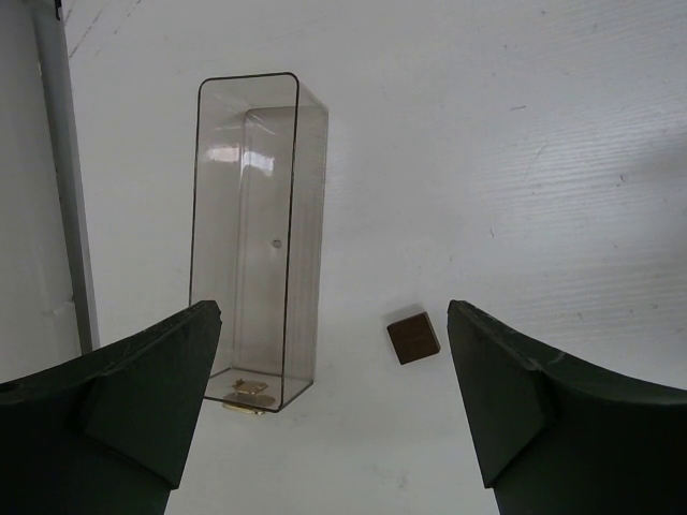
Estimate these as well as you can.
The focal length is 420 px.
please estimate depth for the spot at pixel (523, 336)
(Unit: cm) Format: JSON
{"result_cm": 10.5}
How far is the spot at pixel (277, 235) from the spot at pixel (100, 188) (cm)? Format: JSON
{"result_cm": 19.6}
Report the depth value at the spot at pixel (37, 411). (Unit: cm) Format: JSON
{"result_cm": 6.4}
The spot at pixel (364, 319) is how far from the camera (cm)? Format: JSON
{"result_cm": 32.4}
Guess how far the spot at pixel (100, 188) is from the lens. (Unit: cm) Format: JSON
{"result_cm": 40.2}
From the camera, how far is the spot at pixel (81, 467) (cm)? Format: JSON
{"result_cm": 7.4}
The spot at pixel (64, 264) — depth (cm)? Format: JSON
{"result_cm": 47.9}
